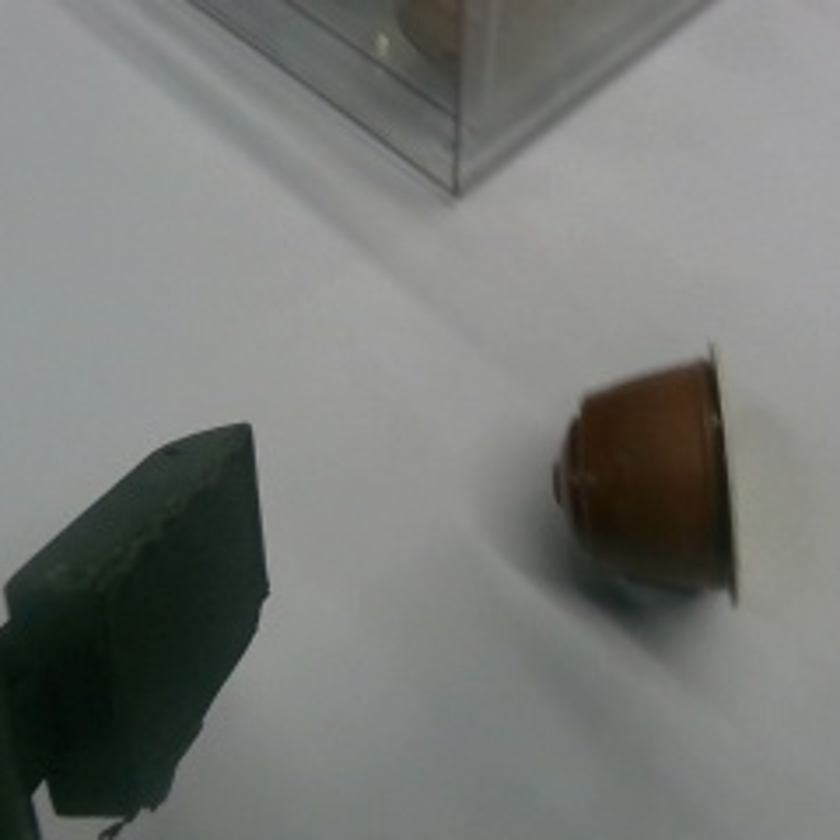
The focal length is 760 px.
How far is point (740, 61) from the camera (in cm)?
25.5
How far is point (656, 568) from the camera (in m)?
0.150
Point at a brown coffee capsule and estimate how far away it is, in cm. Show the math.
Pixel: (652, 491)
Endpoints: (629, 380), (656, 585)
Size in pixels = sqrt((656 - 629)**2 + (585 - 380)**2) = 207 px
Physical size ~ 4.1 cm
Depth = focal length * physical size / size in pixels = 760 * 4.1 / 207 = 15.1 cm
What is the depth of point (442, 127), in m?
0.231
